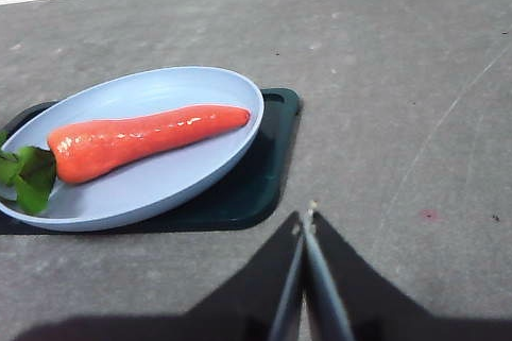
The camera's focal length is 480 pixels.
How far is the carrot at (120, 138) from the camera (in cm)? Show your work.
Real size ≈ 12.0 cm
Endpoints: (56, 159), (226, 106)
Size in the image = √((226 - 56)² + (159 - 106)²) = 178 px
Depth = focal length × real size / size in the image = 480 × 12.0 / 178 = 32.4 cm
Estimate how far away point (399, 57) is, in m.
0.456
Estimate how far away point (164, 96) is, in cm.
42.8
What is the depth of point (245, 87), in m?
0.384
